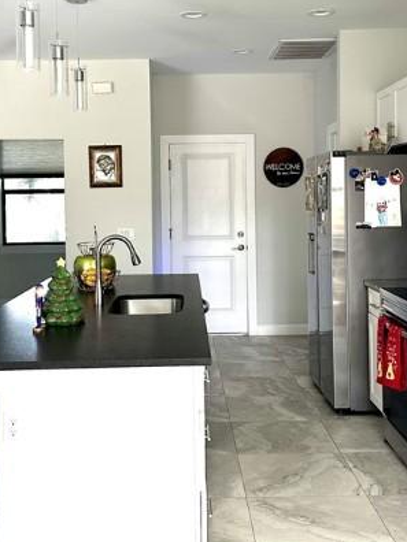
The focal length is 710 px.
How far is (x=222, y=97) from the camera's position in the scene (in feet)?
22.5

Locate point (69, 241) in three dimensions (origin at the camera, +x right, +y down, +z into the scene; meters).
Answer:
(-1.17, -0.26, 6.15)

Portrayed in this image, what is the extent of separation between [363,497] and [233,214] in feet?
13.1

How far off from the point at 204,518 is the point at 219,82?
5026mm

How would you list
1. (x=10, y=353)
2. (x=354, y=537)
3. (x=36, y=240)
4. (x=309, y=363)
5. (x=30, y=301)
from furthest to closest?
(x=36, y=240) > (x=309, y=363) > (x=30, y=301) > (x=354, y=537) > (x=10, y=353)

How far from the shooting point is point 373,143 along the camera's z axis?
4514 mm

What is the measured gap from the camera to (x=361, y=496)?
11.1ft

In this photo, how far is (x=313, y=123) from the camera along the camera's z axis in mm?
6871

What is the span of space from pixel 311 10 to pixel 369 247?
157 centimetres

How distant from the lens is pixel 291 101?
689 cm

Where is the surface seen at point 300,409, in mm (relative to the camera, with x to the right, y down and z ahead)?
(630, 894, 4716)

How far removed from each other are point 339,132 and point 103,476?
11.4 feet

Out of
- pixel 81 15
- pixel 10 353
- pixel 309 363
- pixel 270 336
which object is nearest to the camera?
pixel 10 353

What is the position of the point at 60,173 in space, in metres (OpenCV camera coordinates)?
(-1.93, -1.33, 9.51)

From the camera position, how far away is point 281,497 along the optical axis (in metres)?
3.38

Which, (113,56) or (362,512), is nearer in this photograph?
(362,512)

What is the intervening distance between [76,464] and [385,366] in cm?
189

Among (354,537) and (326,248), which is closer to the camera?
(354,537)

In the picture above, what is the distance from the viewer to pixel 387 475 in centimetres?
364

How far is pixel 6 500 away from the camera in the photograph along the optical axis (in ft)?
8.11

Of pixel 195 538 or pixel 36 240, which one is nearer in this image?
pixel 195 538

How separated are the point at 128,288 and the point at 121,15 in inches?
70.3

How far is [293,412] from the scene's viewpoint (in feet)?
15.3
